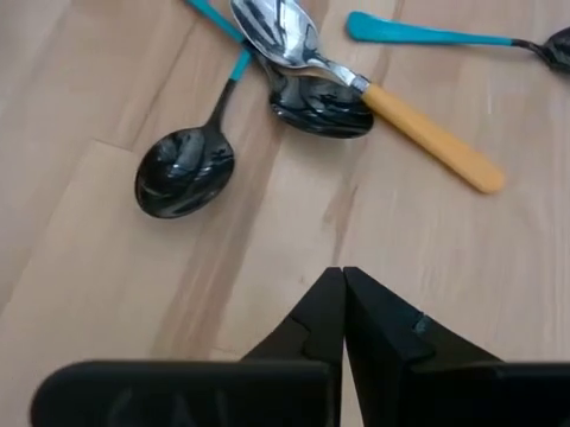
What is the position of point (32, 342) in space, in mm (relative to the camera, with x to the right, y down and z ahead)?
(-110, 56, 172)

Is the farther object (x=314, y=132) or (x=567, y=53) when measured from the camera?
(x=567, y=53)

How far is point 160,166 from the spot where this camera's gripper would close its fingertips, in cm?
10.8

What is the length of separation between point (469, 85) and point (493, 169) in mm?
60

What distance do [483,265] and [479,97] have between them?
0.352 ft

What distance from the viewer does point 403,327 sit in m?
0.068

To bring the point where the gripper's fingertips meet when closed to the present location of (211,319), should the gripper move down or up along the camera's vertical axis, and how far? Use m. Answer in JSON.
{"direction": "down", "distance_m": 0.031}

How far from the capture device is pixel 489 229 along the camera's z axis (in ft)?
0.696

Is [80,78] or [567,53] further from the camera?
[567,53]

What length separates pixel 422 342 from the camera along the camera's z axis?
6.3 cm

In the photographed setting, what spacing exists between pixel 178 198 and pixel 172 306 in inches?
2.03

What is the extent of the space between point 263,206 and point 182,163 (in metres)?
0.046

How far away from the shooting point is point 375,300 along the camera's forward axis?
81 mm

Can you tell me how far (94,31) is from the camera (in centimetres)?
22.1

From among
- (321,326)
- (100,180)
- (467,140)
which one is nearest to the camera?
(321,326)

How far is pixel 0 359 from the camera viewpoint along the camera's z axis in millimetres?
169

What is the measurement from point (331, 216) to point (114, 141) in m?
0.119

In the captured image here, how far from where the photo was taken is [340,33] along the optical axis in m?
0.239

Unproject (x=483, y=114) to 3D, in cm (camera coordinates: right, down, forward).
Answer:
(12.4, -6.2, 23.4)

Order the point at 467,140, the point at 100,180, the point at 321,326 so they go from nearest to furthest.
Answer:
1. the point at 321,326
2. the point at 100,180
3. the point at 467,140

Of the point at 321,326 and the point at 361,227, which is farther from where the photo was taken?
the point at 361,227

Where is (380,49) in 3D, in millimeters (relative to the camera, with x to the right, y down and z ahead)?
(60, -103, 239)

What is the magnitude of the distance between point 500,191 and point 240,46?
0.175m

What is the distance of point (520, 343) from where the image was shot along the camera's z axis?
196 millimetres

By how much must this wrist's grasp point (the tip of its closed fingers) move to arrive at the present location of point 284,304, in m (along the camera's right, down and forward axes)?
(-0.016, 0.025, 0.080)

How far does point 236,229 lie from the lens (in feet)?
0.645

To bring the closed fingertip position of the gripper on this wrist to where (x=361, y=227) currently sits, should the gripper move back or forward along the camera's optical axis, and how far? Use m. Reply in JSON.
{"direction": "forward", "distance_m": 0.096}
